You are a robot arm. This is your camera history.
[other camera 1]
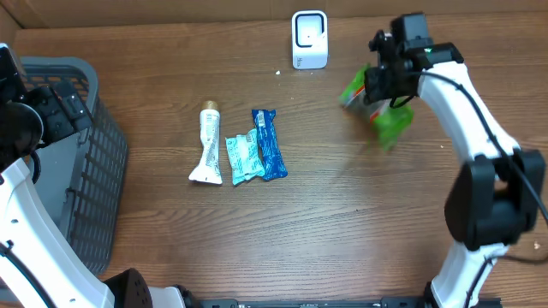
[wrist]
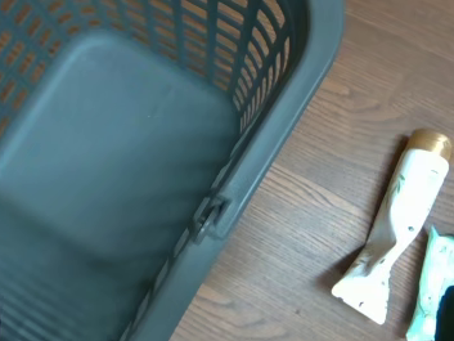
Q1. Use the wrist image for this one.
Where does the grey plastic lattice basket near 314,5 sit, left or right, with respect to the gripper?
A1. Right

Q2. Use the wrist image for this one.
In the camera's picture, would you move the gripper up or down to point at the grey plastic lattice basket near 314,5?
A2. Up

